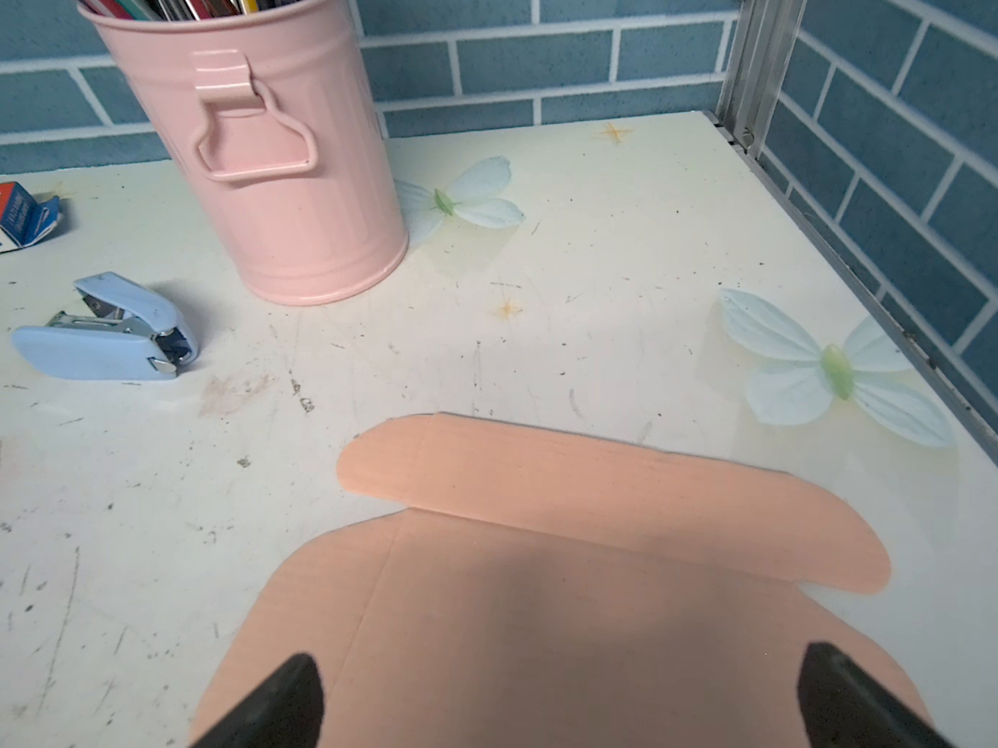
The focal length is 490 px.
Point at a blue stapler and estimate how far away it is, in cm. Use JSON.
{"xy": [135, 342], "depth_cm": 20.6}
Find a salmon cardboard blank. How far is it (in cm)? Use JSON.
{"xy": [558, 631], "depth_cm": 16.1}
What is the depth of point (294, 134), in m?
0.195
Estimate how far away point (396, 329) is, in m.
0.245
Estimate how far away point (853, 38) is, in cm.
32.5
